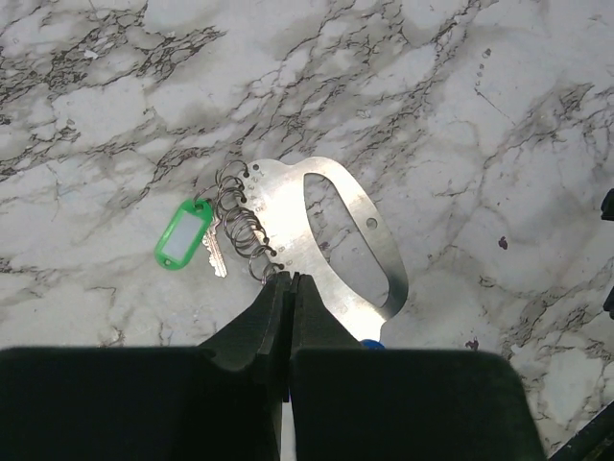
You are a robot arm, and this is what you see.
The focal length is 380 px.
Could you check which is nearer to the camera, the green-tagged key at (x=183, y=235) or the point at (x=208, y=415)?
The point at (x=208, y=415).
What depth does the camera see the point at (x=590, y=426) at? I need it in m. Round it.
0.27 metres.
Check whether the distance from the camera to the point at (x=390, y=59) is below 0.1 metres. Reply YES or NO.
NO.
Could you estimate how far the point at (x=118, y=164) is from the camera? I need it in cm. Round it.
24 centimetres.
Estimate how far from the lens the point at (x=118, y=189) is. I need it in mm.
240 millimetres.
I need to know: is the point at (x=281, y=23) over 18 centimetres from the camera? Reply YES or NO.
YES.
